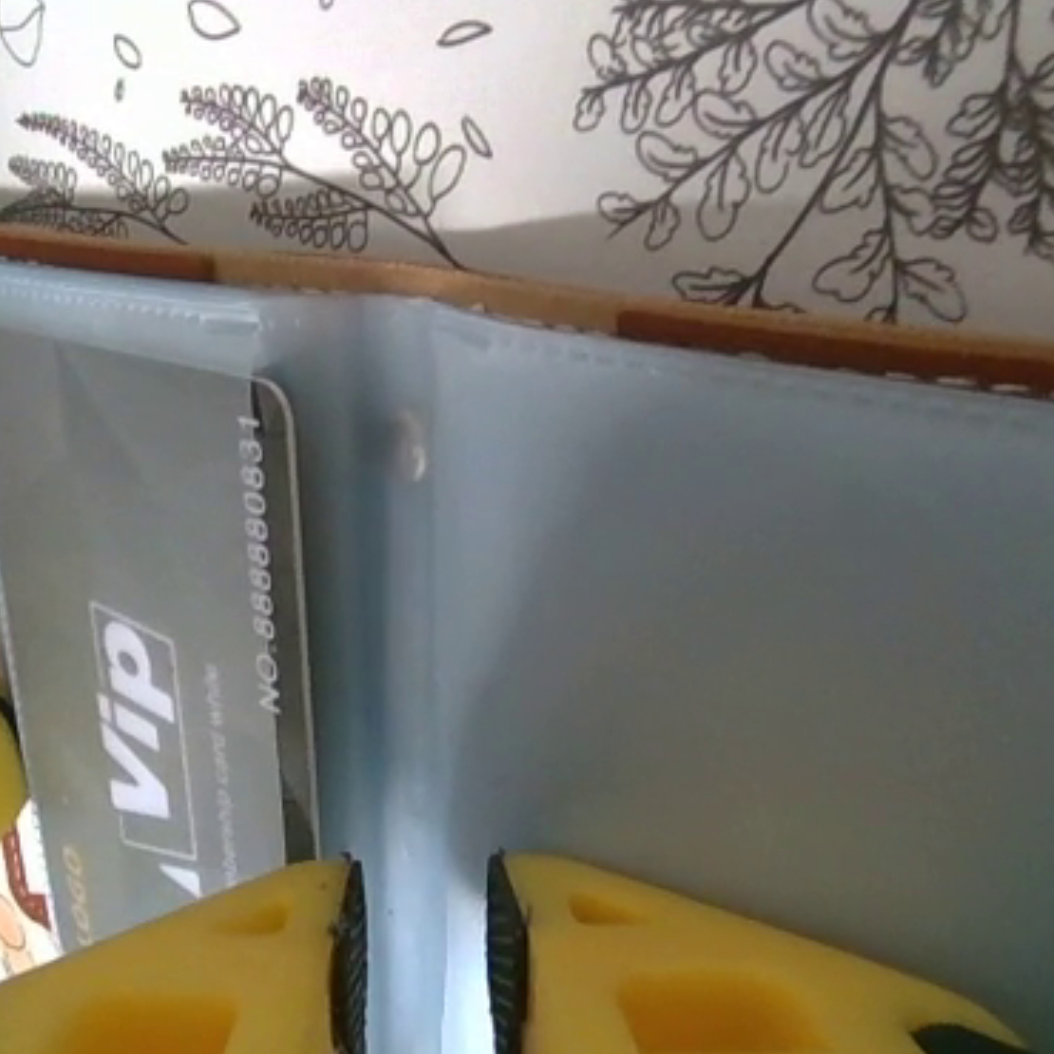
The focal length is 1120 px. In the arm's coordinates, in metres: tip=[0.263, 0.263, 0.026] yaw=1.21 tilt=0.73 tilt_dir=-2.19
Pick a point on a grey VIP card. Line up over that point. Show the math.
Grey VIP card: pixel (138, 656)
Going straight down, the gripper lands at: (467, 879)
Error right in the picture ≈ -0.040 m
Error up in the picture ≈ 0.012 m
Picture right, in the arm's axes = (cos(yaw), sin(yaw)) = (cos(1.21), sin(1.21)) = (0.353, 0.936)
Picture up, in the arm's axes = (-sin(yaw), cos(yaw)) = (-0.936, 0.353)
Move = error right * picture right + error up * picture up = -0.040 * (0.353, 0.936) + 0.012 * (-0.936, 0.353) = (-0.025, -0.033) m
Goal = tip + move = (0.263, 0.263) + (-0.025, -0.033) = (0.238, 0.230) m
Length of the move = sqrt((-0.025)^2 + (-0.033)^2) = 0.041 m
Lined up before moving (within 0.02 m)? 0.041 >= 0.02, so no
